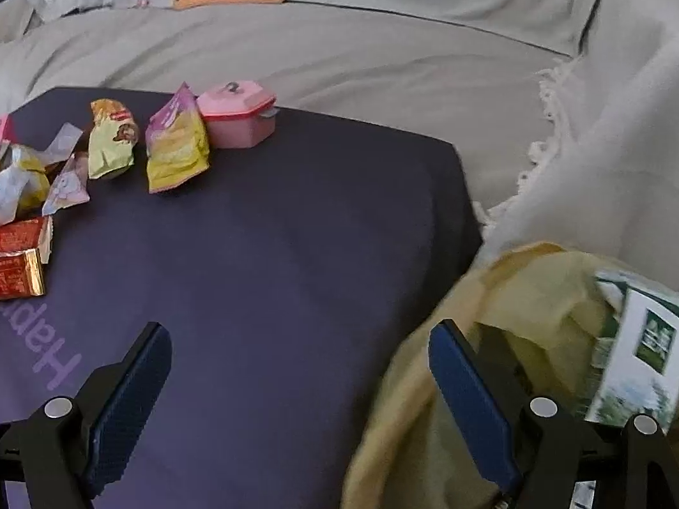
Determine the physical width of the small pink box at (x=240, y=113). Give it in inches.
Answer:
Somewhere near 2 inches.
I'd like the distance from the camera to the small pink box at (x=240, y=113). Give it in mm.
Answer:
296 millimeters or so.
